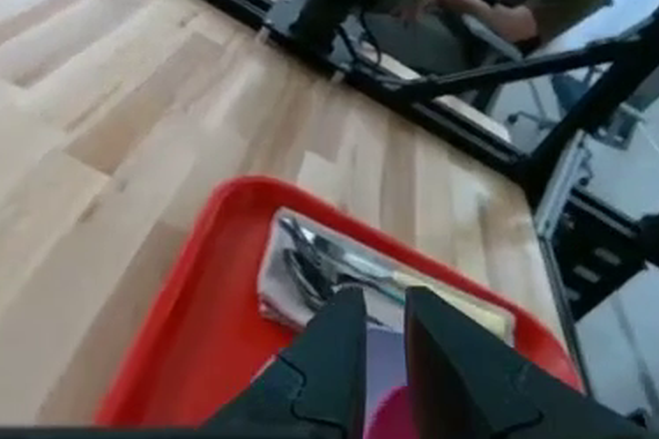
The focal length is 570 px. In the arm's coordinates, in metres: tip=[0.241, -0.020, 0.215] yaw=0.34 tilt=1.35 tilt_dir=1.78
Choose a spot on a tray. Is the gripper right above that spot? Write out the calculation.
Tray: pixel (207, 339)
Going straight down, the gripper lands: below the picture
Offset right in the picture ≈ 0.009 m
Offset up in the picture ≈ 0.174 m
Picture right, in the arm's axes = (cos(yaw), sin(yaw)) = (cos(0.34), sin(0.34)) = (0.943, 0.333)
Picture up, in the arm's axes = (-sin(yaw), cos(yaw)) = (-0.333, 0.943)
Move = offset right × picture right + offset up × picture up = 0.009 × (0.943, 0.333) + 0.174 × (-0.333, 0.943) = (-0.049, 0.167) m
Target = tip + move = (0.241, -0.020) + (-0.049, 0.167) = (0.192, 0.147) m
Distance to move = √((-0.049)² + 0.167²) = 0.174 m
Lined up (within 0.02 m)? 0.174 ≥ 0.02, so no
